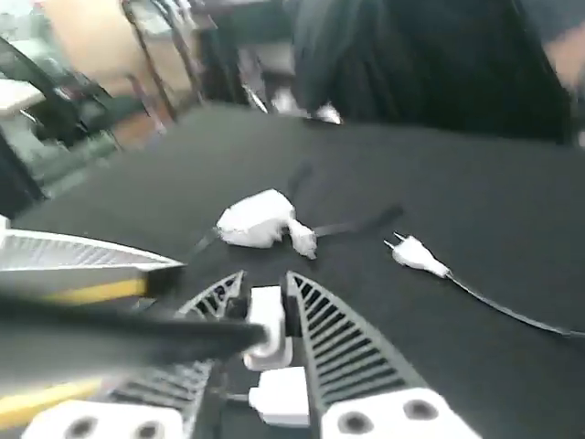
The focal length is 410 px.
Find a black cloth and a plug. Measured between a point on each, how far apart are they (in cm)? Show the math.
Black cloth: pixel (496, 206), depth ≈ 34.7 cm
Plug: pixel (409, 251), depth ≈ 32.4 cm
Offset across the image ≈ 8.7 cm
Depth offset = 34.7 - 32.4 = 2.3 cm
Distance = √(offset across the image² + depth offset²) = √(8.7² + 2.3²) = 9.0 cm
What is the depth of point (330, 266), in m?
0.338
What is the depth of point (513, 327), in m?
0.267
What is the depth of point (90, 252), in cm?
15.0
